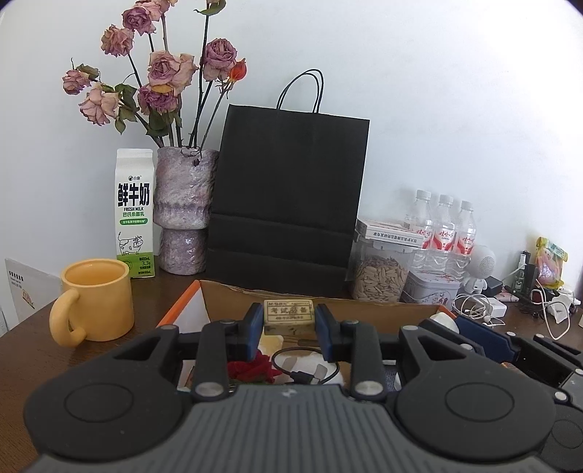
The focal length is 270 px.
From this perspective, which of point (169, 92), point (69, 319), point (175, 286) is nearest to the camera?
point (69, 319)

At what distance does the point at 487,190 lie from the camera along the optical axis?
0.547 m

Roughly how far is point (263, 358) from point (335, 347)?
0.293 ft

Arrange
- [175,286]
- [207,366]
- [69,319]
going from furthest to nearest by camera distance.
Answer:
[175,286] → [69,319] → [207,366]

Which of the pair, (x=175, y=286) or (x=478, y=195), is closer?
(x=175, y=286)

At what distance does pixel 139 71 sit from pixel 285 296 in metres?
0.624

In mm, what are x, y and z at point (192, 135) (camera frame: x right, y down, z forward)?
(-168, -187, 427)

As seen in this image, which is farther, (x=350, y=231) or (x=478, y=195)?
(x=478, y=195)

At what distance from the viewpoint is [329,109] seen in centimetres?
52.0

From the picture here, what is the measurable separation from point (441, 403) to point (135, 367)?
0.080m

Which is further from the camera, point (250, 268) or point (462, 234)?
point (462, 234)

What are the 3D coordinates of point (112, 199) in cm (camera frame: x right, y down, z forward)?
(-44.1, -11.0, 56.9)

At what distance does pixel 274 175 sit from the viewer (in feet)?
1.487

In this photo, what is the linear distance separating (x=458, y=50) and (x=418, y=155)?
1.124ft

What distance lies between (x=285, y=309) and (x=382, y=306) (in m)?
0.228

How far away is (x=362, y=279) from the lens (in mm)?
480

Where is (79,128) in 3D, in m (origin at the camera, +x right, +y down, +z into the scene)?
(-0.572, -0.313, 0.525)

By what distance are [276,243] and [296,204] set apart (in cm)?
7.7

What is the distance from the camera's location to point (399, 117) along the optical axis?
51.8 cm

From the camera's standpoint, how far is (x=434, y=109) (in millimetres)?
509

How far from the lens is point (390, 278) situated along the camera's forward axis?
475 millimetres

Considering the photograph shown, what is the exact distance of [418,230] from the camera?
0.524 meters

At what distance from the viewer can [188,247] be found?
493 mm
